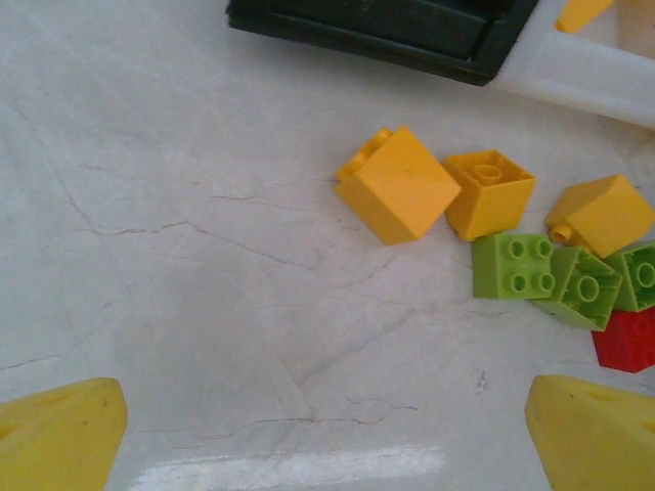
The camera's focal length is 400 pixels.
Q1. In a left-to-right scan of the image, is the lime green lego located at (510, 261) met after or before the midpoint?
A1. After

Q2. If someone viewed this photo upside down, would the red lego located at (626, 345) look lower than the yellow brick located at (489, 205) to them?
A2. No

Q3. Which word wrongly describes where the yellow brick located at (489, 205) is relative to the red lego located at (626, 345), left or right?
A3. Right

Q4. Taking rightward in the camera view as positive, is the sideways position of the red lego located at (626, 345) minus that of the gripper negative or positive?
A4. Positive

